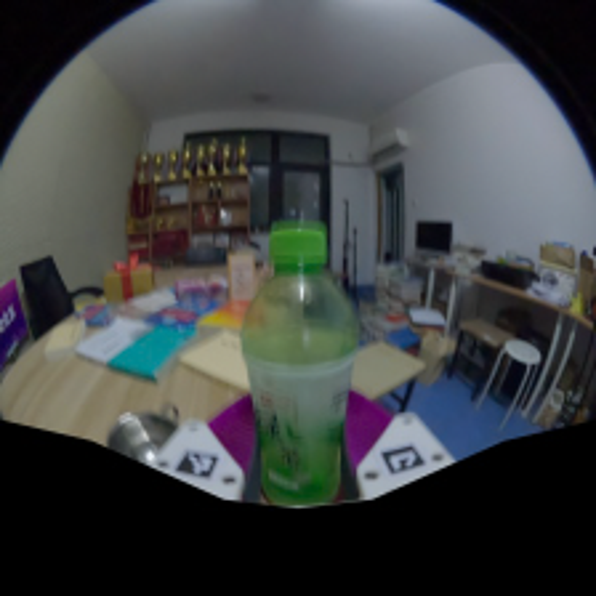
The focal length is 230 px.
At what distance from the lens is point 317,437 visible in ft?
0.34

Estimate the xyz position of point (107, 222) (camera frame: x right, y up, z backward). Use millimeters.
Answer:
(-2197, 854, -1844)

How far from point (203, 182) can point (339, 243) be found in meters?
2.19

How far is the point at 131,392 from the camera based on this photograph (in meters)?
0.27

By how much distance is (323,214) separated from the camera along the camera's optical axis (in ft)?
10.89

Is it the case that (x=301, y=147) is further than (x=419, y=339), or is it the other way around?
(x=301, y=147)

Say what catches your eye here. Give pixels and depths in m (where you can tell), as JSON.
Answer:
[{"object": "monitor", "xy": [435, 238], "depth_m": 2.156}, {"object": "white stool", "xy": [522, 352]}, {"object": "light wooden desk", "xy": [54, 395]}, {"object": "clear plastic bottle", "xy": [299, 373]}, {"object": "dark chair", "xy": [49, 294]}, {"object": "teal sheet", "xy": [147, 352], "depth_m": 0.362}]

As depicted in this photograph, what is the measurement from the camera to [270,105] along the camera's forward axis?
7.956 feet

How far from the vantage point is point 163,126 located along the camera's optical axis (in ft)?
7.33

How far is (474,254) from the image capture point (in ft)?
4.34

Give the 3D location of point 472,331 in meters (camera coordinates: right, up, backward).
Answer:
(1.187, -0.238, -1.253)

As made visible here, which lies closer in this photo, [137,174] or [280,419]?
[280,419]

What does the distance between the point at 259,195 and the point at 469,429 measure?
344.2 cm

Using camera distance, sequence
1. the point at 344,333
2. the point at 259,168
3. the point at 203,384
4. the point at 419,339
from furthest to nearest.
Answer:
the point at 259,168 → the point at 419,339 → the point at 203,384 → the point at 344,333

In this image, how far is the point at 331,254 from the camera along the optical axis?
349.4cm

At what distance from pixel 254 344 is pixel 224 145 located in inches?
137.37

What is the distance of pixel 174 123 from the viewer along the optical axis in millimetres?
2276

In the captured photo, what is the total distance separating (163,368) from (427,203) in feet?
9.33
